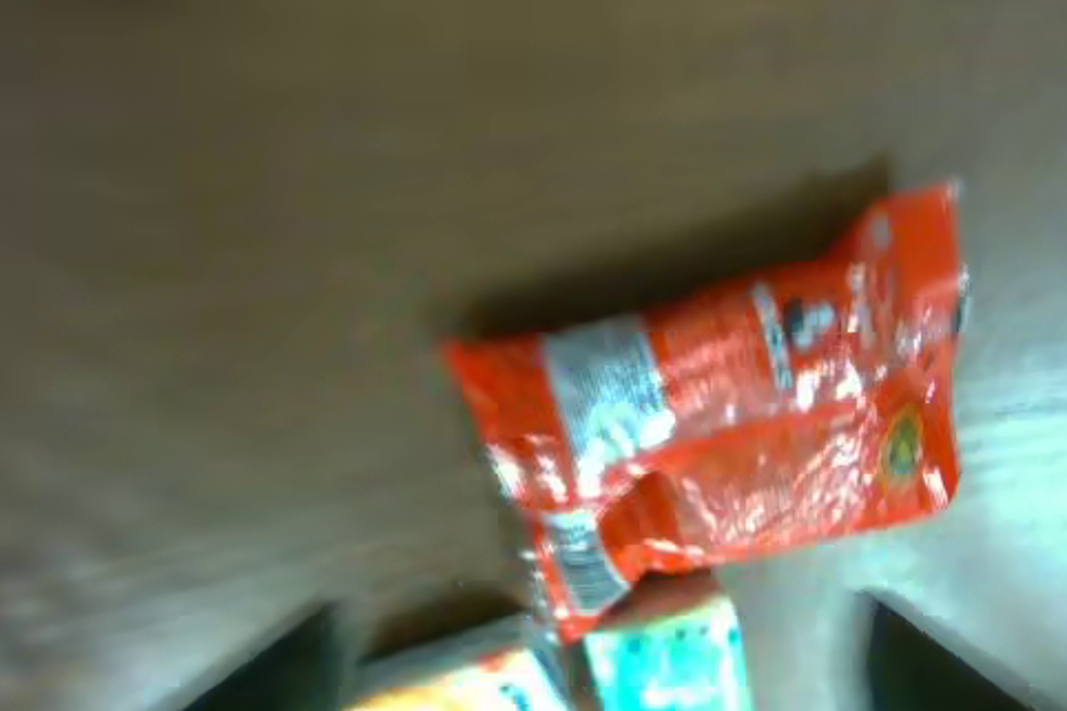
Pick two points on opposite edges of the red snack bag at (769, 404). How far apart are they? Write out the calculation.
Real size ≈ 14.9 cm
Endpoints: (507, 493), (954, 343)
Size in the image = sqrt((954 - 507)^2 + (493 - 343)^2) = 471 px
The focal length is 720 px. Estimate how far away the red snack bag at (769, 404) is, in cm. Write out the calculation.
Distance = focal length * real size / size in the image = 720 * 14.9 / 471 = 22.8 cm
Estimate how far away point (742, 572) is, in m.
0.276
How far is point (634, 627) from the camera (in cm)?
25.1
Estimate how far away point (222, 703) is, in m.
0.067
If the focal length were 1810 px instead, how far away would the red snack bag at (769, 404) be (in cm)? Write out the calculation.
Distance = focal length * real size / size in the image = 1810 * 14.9 / 471 = 57.3 cm
